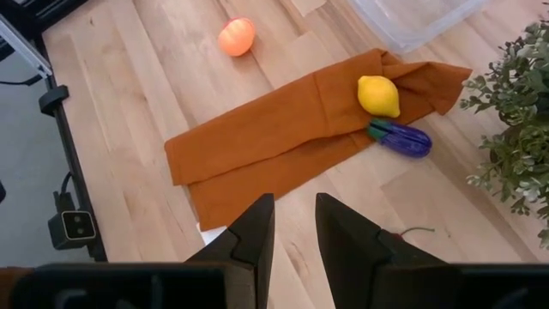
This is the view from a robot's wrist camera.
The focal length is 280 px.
Lining my fingers up with the orange cloth located at (x=258, y=150) takes a sideways move of 0.030 meters to the left.
Pointing the fingers straight at the potted plant located at (x=509, y=89) calls for a shift of 0.171 meters to the right and 0.031 meters up.
The range from the camera to the orange cloth located at (x=258, y=150) is 0.378 meters.
